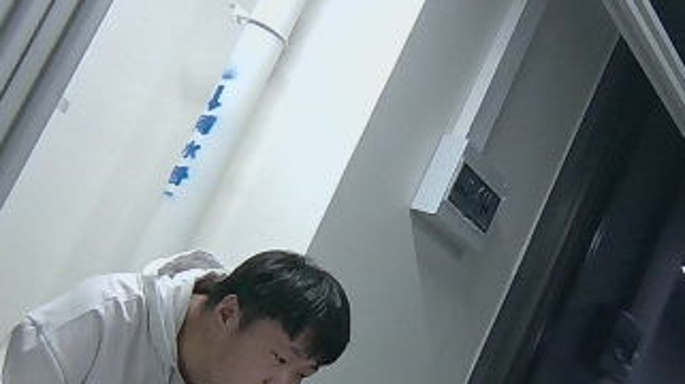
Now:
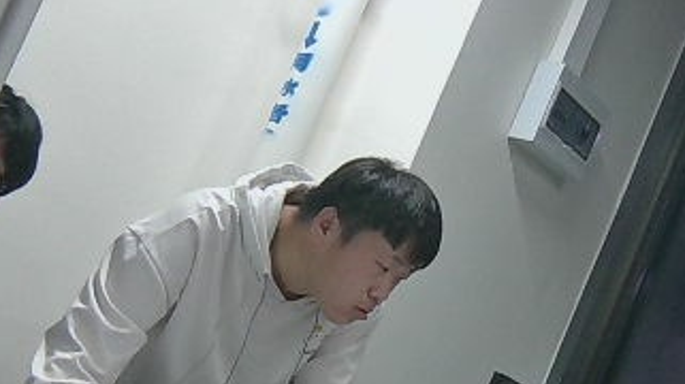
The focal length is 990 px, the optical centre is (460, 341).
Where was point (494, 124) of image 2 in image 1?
[397, 196]
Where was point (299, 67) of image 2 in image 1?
[201, 129]
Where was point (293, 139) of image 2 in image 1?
[193, 204]
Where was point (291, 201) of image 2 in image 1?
[199, 290]
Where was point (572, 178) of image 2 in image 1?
[472, 248]
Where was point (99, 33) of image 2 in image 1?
out of view
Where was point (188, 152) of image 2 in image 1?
[82, 210]
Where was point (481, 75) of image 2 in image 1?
[386, 148]
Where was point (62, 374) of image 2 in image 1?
out of view
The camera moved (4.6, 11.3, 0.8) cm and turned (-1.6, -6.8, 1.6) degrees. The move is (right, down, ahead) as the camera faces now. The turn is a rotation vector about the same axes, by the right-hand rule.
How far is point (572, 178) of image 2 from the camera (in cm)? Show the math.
Match in image 1: (472, 248)
Lens distortion: small
Without the rotation = (472, 248) rotated by (1.6, 6.8, -1.6) degrees = (587, 217)
Parallax in y = 217 - 178 = 39 px
Pixels from centre = 217 - 341 = -124 px
Depth = (focal length * move down - pixels from centre * move ahead) / parallax = (990 * 11.3 - (-124) * 0.8) / 39 = (11187 - (-99.2)) / 39 = 11286.2 / 39 = 289.4 cm
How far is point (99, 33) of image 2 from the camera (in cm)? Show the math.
Match in image 1: out of view, so can't triangulate
Depth: about 233.7 cm
